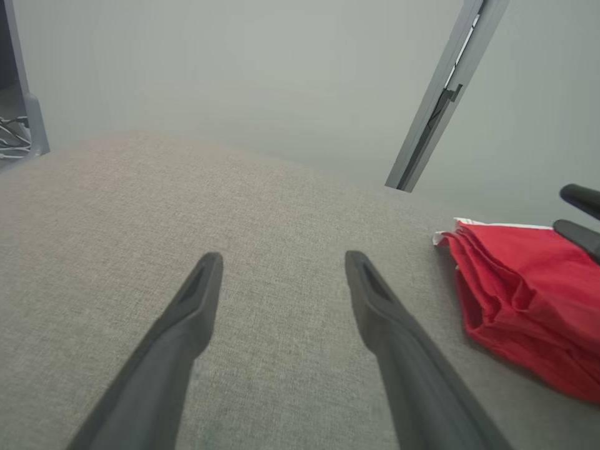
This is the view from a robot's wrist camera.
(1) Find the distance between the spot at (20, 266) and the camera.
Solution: Looks like 0.197 meters.
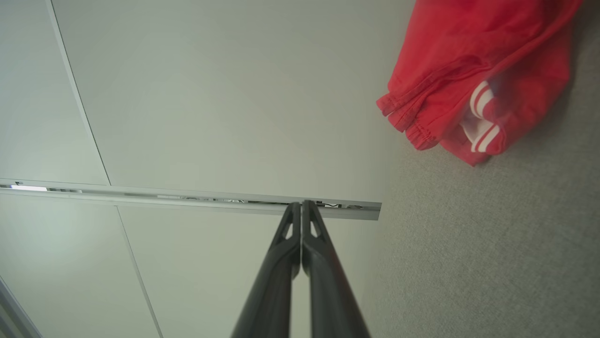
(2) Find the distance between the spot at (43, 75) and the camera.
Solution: Looks like 0.651 meters.
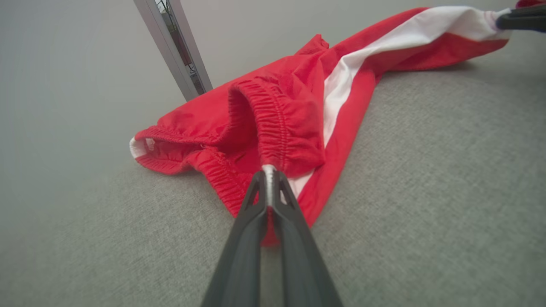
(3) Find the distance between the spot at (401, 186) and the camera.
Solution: Looks like 0.124 meters.
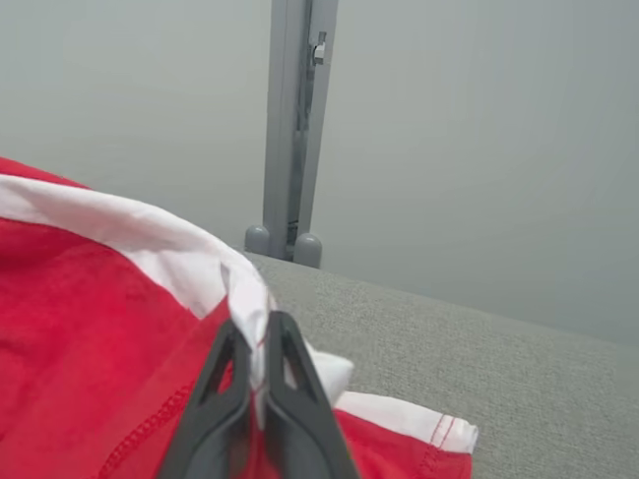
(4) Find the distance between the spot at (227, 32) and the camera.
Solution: Looks like 0.603 meters.
